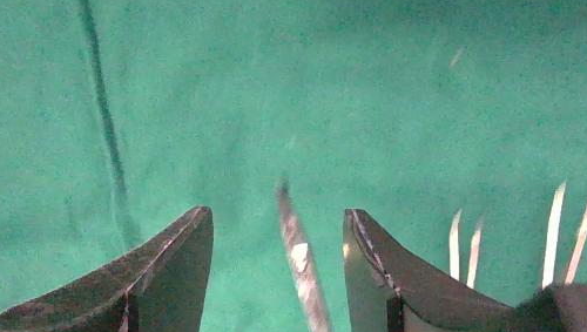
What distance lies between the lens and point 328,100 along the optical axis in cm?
23.3

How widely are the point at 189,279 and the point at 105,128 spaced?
0.509 ft

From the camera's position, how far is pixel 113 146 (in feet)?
0.831

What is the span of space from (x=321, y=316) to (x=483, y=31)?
0.550 ft

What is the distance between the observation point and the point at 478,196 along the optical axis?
0.243 m

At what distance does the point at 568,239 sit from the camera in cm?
24.7

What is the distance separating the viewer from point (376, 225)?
127 mm

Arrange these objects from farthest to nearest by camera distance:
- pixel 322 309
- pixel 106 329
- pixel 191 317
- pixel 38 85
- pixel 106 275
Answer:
pixel 322 309
pixel 38 85
pixel 191 317
pixel 106 275
pixel 106 329

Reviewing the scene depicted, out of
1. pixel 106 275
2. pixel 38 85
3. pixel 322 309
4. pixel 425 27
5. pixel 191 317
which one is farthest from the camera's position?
pixel 322 309

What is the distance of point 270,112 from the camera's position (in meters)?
0.238

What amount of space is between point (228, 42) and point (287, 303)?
142 mm

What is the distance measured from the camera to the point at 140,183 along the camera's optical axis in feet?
0.852

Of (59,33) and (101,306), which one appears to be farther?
(59,33)

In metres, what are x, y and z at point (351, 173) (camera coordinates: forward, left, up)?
(0.245, -0.028, -0.003)

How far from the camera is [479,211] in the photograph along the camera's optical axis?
0.246 meters

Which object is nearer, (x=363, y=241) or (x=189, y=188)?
(x=363, y=241)

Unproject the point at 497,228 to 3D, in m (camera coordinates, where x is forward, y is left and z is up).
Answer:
(0.249, -0.100, -0.030)

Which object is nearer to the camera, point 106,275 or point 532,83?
point 106,275

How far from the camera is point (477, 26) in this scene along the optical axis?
0.214 m

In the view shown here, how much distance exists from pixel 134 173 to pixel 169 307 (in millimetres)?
170

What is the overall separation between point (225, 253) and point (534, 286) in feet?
0.525

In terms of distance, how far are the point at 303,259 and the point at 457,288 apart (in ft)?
0.606

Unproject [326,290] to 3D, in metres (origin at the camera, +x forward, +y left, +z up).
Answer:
(0.273, -0.018, -0.066)
